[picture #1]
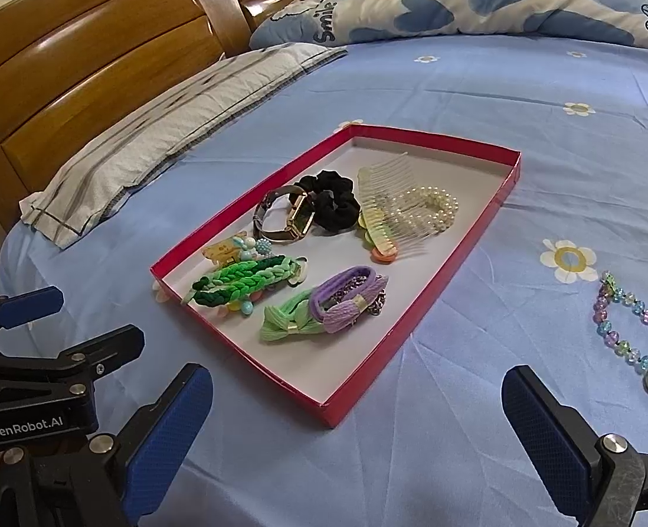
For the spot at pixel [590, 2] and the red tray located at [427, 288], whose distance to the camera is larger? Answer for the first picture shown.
the spot at pixel [590, 2]
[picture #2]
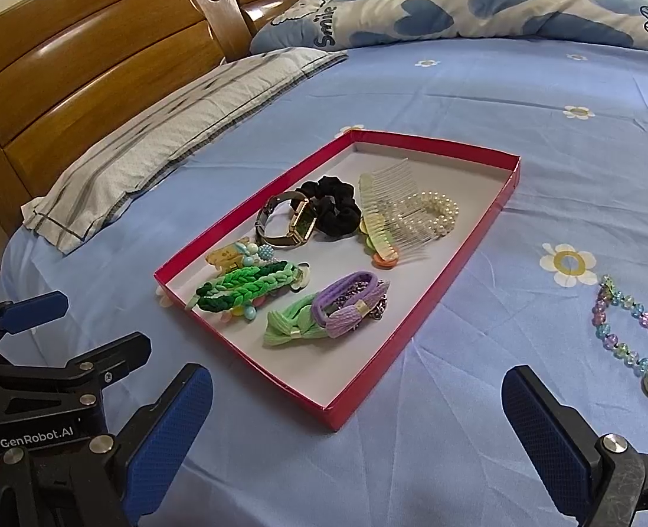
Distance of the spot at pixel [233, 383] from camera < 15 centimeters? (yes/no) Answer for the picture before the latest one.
no
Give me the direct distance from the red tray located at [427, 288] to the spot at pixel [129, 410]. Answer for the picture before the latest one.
22.3 centimeters
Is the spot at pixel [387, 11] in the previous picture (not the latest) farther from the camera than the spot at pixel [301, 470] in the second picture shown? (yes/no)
yes
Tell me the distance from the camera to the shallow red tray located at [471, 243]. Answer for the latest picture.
24.4 centimeters
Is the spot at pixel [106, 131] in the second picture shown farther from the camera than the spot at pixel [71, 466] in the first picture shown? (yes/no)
yes
